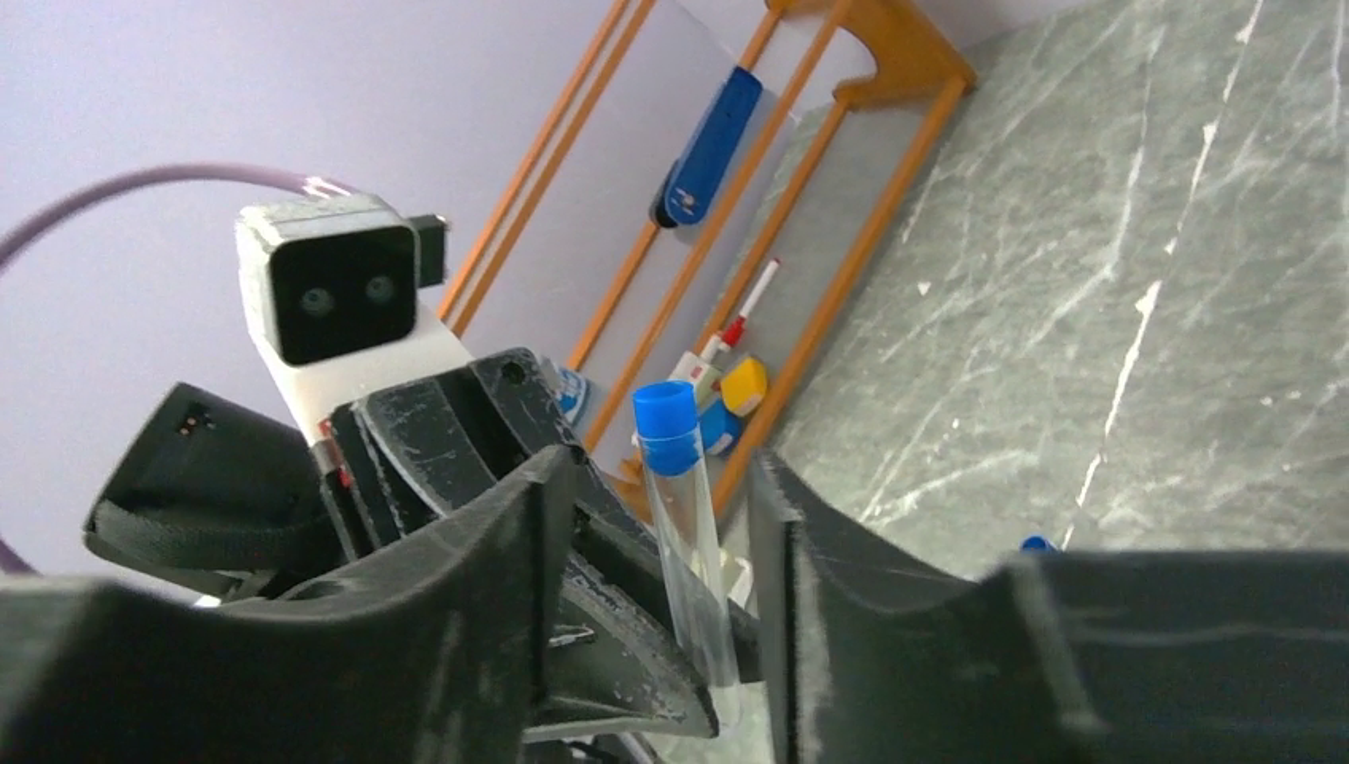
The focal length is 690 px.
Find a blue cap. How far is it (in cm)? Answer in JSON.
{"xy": [662, 401], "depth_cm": 13.5}
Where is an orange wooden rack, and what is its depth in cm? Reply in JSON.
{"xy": [925, 75], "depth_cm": 63.1}
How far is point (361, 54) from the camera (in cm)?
65.9
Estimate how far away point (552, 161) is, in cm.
48.8
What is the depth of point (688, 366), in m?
0.699
